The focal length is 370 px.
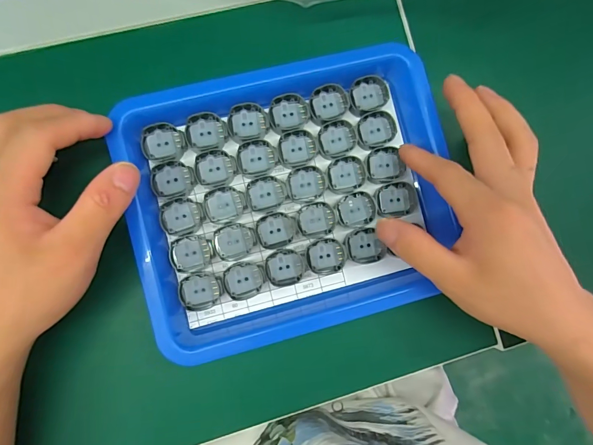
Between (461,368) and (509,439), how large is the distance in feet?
0.72

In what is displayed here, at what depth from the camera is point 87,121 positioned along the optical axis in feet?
0.68

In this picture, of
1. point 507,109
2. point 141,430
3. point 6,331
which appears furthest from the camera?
point 141,430

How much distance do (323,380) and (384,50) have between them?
24.3 cm

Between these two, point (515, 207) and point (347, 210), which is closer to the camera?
point (515, 207)

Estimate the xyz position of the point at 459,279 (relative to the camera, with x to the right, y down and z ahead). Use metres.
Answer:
(0.094, 0.033, 0.211)

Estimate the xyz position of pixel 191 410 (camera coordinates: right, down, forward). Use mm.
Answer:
(-77, 139, 270)

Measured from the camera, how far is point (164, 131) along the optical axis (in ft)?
0.82

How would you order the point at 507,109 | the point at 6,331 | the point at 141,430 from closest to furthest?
the point at 6,331 → the point at 507,109 → the point at 141,430

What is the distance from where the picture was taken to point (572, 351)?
204 millimetres

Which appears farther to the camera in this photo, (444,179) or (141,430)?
(141,430)

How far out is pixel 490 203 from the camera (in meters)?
0.20

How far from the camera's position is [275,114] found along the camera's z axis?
25.8 cm

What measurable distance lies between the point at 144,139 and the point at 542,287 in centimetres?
25.6

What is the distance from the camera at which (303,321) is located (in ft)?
0.85

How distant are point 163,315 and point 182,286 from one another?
23 millimetres

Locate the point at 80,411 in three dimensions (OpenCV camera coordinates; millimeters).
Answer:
(-146, 128, 247)

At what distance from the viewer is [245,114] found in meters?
0.26

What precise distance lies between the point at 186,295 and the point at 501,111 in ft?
0.77

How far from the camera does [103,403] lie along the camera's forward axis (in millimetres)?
253

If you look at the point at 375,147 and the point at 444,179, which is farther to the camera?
the point at 375,147

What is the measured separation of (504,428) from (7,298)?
1.23 meters

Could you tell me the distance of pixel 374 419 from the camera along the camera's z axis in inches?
12.55
